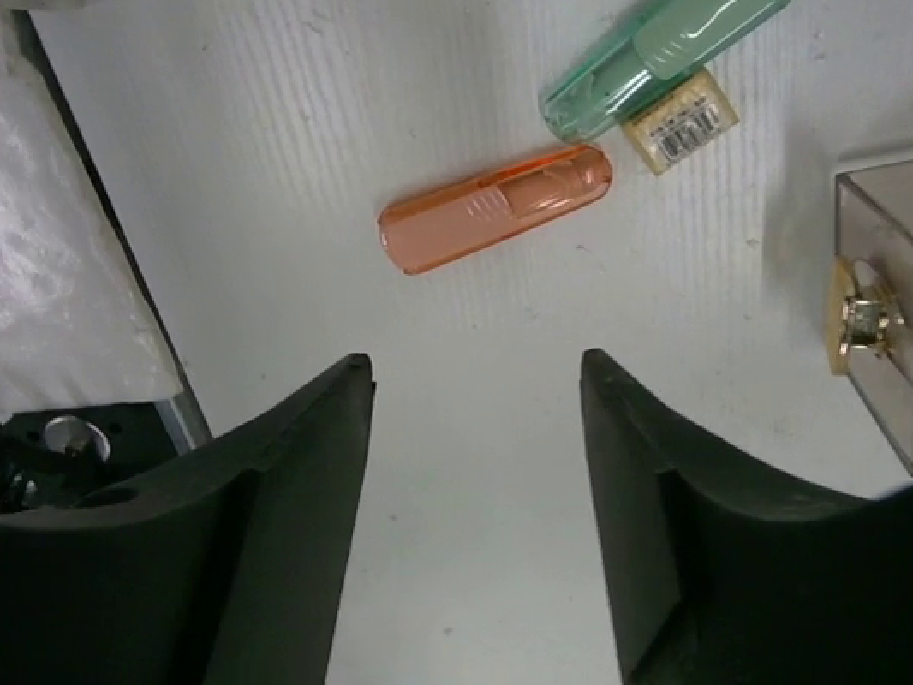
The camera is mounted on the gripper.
<question>Should the hand be moved left or right to match up with the gold knob? Answer in a sentence.</question>
<answer>Relative to my fingers, the gold knob is on my right.</answer>
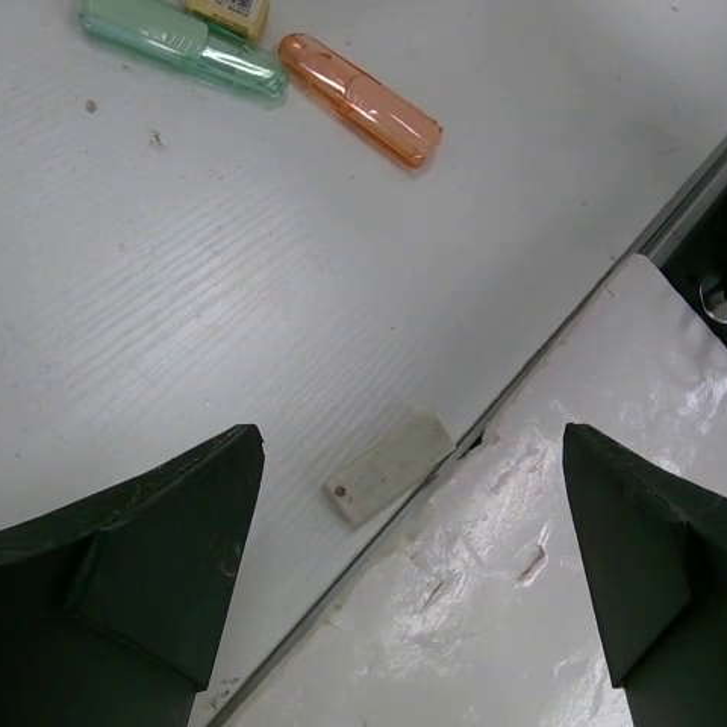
<question>Should the hand be moved left or right to match up with the orange highlighter near column 371, row 109? Answer in a sentence.</question>
<answer>Relative to my fingers, the orange highlighter near column 371, row 109 is on my left.</answer>
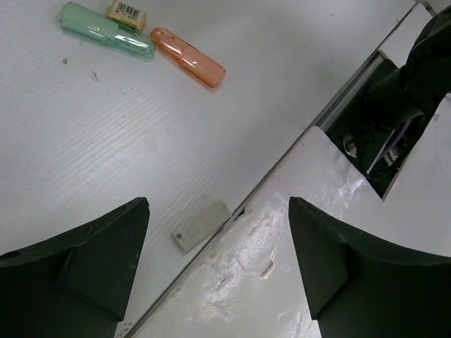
<question>Should the hand be moved left or right to match up with the orange highlighter near column 193, row 60? Answer in a sentence.</question>
<answer>Relative to my fingers, the orange highlighter near column 193, row 60 is on my left.</answer>
